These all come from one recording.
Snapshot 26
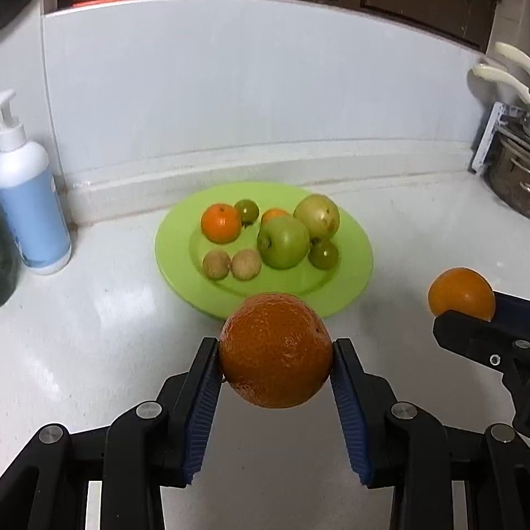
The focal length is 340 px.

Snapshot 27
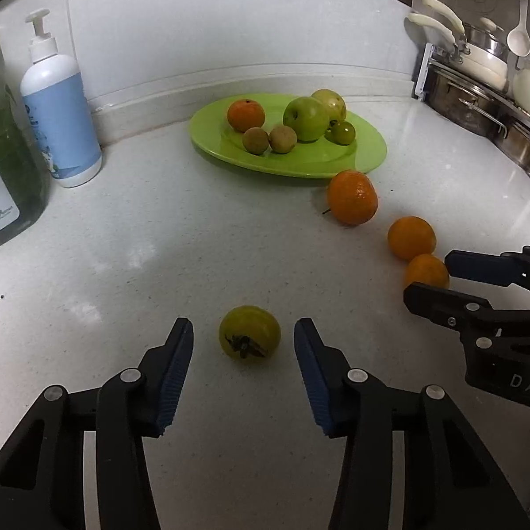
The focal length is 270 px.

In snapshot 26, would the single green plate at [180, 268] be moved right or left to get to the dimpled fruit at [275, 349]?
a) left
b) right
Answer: b) right
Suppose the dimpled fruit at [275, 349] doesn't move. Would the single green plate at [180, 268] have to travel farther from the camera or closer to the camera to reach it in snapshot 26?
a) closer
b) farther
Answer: a) closer
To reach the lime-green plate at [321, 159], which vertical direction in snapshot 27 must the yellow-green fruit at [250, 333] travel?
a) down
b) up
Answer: b) up
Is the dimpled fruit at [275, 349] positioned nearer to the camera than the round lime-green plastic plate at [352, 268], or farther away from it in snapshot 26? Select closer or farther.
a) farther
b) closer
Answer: b) closer
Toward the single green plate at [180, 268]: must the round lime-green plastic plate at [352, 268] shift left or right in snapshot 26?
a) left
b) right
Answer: a) left
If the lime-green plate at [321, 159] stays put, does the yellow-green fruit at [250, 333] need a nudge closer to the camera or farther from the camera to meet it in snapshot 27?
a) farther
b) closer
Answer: a) farther
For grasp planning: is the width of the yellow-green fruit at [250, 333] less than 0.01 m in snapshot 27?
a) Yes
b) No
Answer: b) No
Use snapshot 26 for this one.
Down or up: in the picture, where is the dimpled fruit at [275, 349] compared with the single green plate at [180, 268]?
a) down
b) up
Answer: a) down
